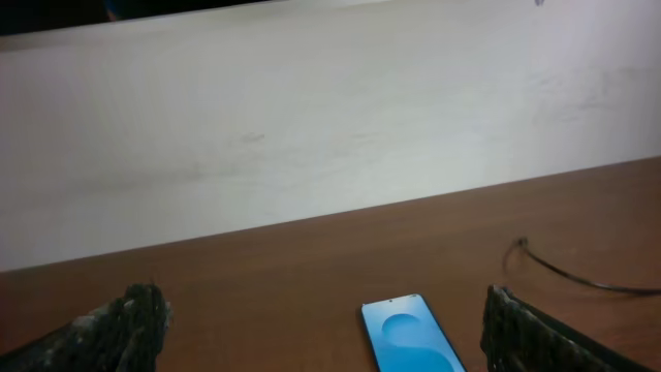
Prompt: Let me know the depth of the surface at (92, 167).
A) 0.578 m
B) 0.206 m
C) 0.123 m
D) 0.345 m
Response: A) 0.578 m

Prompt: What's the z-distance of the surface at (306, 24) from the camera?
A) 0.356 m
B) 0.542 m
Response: B) 0.542 m

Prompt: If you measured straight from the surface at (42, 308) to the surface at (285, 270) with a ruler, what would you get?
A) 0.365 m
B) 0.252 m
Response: A) 0.365 m

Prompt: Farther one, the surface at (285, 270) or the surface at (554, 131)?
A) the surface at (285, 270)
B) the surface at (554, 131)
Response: B) the surface at (554, 131)

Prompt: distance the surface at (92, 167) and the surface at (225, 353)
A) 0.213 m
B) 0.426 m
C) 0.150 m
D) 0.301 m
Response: B) 0.426 m

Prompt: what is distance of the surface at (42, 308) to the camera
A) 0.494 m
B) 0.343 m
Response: A) 0.494 m

